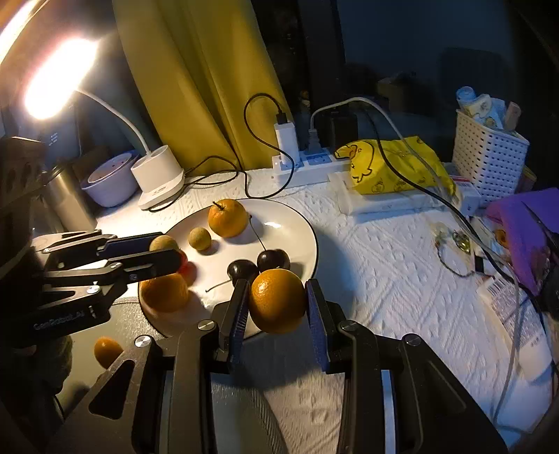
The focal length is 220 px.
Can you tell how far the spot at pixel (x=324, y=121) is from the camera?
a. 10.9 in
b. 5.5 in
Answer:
a.
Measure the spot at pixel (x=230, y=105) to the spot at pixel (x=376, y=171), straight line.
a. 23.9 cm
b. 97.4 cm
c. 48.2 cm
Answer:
a.
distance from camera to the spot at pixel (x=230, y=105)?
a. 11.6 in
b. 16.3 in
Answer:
a.
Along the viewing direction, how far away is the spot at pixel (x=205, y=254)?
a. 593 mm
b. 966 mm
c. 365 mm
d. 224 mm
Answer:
d.
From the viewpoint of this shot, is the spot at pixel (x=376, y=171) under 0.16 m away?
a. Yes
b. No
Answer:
b.
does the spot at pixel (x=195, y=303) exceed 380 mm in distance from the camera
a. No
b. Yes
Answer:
a.
